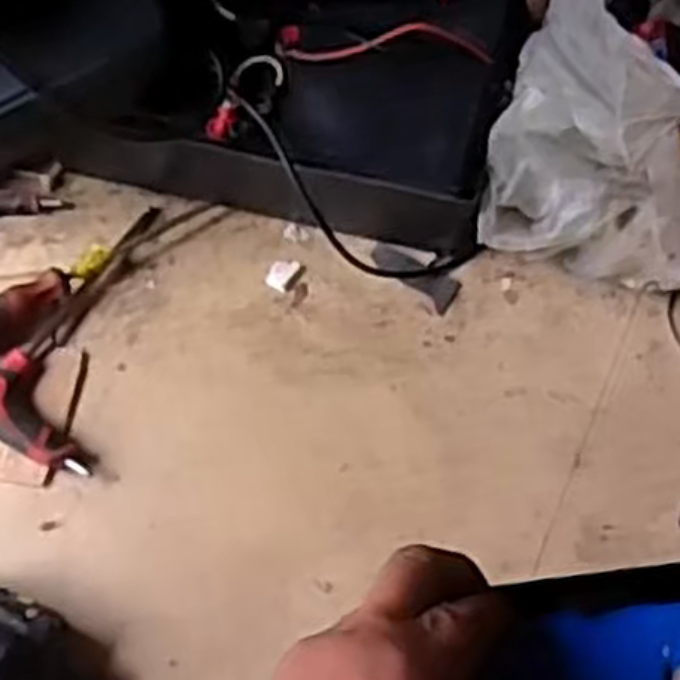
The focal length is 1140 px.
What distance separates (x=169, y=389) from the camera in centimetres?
80.6

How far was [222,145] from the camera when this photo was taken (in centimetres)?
77.4

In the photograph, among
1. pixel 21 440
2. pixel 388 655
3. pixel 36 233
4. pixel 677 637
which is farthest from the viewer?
pixel 36 233

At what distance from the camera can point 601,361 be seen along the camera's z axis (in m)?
0.787

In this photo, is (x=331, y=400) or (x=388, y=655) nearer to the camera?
(x=388, y=655)

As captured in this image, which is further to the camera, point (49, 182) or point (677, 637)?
point (49, 182)

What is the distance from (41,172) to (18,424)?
0.722 feet

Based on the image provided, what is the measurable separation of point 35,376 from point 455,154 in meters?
0.333

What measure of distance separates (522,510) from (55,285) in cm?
36.6

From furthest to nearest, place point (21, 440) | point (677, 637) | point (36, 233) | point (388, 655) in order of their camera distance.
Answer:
point (36, 233)
point (21, 440)
point (677, 637)
point (388, 655)

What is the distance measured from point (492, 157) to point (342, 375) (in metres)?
0.182

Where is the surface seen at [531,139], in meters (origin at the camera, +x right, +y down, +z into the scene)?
(0.117, -0.122, 0.696)

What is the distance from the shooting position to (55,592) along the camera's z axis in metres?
0.755

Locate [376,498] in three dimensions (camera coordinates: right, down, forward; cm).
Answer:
(2.5, 10.7, 76.1)

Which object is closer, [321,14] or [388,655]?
[388,655]

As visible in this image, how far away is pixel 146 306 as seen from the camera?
0.841 m

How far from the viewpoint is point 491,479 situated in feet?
2.523

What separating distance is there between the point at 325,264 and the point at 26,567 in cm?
29.8

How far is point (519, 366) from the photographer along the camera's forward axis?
0.791m

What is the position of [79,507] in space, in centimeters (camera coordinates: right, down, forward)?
(-17.7, 11.5, 77.9)

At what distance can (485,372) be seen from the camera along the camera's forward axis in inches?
31.27

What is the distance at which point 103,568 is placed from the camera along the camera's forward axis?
0.759 metres

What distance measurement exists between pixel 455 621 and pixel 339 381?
0.413 m
